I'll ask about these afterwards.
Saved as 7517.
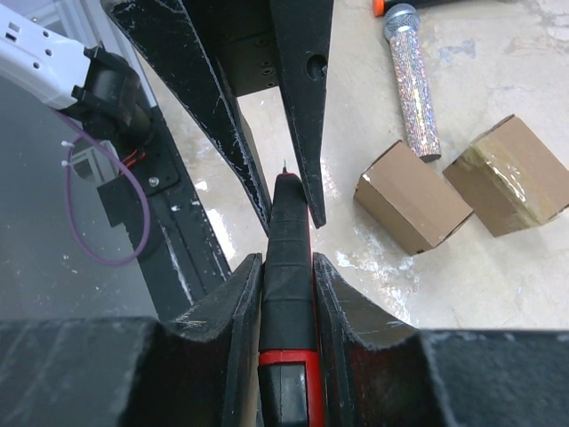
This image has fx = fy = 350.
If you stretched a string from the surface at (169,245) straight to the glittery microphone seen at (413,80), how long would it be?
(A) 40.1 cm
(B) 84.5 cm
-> (A) 40.1 cm
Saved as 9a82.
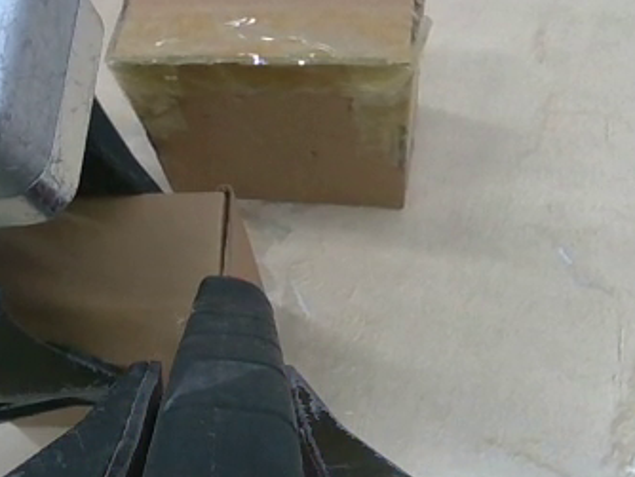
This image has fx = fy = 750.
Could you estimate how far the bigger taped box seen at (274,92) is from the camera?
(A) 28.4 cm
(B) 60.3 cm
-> (A) 28.4 cm
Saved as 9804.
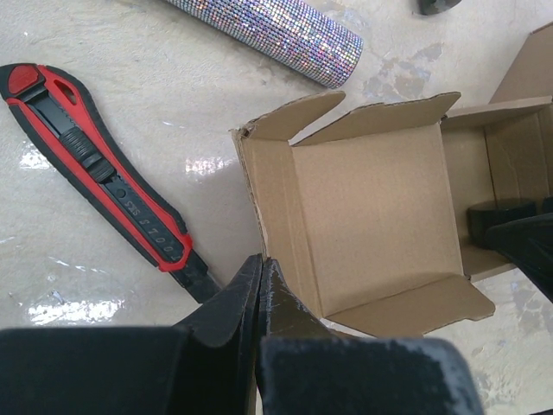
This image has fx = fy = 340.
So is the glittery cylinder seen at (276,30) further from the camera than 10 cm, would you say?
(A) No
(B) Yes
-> (B) Yes
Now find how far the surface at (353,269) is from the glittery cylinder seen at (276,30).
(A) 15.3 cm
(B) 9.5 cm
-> (A) 15.3 cm
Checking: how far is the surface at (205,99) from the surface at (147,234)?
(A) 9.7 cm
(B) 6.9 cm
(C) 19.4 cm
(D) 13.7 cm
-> (A) 9.7 cm
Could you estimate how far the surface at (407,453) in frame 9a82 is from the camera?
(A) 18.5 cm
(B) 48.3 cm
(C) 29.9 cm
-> (C) 29.9 cm
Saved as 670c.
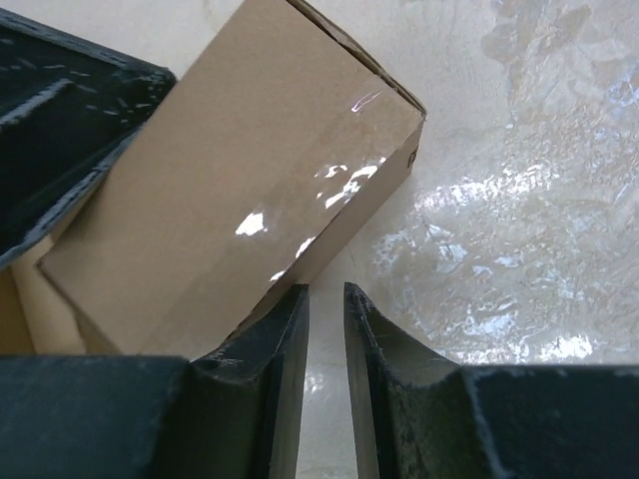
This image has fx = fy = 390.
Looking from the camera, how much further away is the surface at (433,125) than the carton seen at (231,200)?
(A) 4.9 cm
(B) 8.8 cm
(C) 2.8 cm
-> (B) 8.8 cm
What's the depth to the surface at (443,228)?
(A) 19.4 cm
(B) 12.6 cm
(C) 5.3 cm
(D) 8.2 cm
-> (A) 19.4 cm
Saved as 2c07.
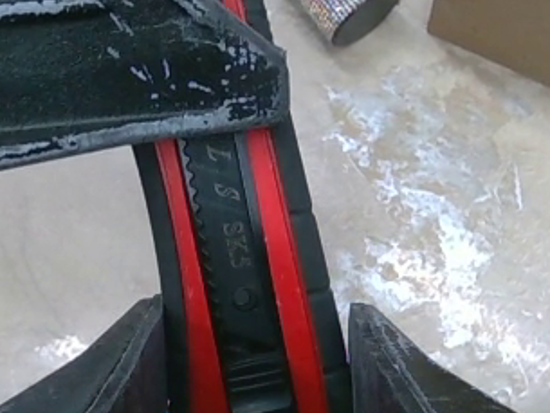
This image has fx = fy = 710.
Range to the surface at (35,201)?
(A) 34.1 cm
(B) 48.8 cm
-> (A) 34.1 cm
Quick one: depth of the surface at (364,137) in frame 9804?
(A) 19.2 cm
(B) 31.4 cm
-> (A) 19.2 cm
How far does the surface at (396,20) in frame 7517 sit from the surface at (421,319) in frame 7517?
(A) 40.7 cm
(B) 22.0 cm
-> (A) 40.7 cm
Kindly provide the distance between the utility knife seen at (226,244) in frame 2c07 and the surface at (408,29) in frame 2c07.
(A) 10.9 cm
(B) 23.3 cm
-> (B) 23.3 cm
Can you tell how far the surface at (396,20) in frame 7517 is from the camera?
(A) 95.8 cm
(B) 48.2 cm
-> (B) 48.2 cm
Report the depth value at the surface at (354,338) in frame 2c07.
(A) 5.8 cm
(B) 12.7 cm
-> (B) 12.7 cm
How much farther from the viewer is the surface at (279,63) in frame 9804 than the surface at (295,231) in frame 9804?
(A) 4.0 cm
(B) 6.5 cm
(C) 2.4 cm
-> (B) 6.5 cm
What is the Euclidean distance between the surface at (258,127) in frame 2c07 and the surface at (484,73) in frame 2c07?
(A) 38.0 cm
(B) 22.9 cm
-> (B) 22.9 cm
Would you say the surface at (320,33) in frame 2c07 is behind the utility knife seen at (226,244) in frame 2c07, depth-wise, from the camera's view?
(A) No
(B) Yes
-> (B) Yes
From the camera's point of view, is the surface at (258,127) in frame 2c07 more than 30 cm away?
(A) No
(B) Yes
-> (A) No
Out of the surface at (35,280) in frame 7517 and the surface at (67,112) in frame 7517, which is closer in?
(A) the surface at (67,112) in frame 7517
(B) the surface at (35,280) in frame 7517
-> (A) the surface at (67,112) in frame 7517
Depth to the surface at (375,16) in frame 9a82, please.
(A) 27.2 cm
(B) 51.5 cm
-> (A) 27.2 cm
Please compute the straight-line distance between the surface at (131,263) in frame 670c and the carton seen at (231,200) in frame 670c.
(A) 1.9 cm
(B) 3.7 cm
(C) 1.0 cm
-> (B) 3.7 cm
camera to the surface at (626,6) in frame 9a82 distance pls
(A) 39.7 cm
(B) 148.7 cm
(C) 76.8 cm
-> (A) 39.7 cm
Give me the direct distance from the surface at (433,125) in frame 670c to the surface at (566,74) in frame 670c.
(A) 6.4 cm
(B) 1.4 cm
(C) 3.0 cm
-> (A) 6.4 cm
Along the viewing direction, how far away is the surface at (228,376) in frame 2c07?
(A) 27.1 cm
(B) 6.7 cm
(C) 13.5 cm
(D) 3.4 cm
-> (C) 13.5 cm
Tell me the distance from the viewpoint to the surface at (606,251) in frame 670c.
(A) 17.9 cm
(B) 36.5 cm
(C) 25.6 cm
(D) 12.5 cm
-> (A) 17.9 cm
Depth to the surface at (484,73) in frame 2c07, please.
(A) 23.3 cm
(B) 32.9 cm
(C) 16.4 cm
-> (B) 32.9 cm
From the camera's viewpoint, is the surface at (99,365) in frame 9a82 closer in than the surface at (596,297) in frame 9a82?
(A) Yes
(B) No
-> (A) Yes
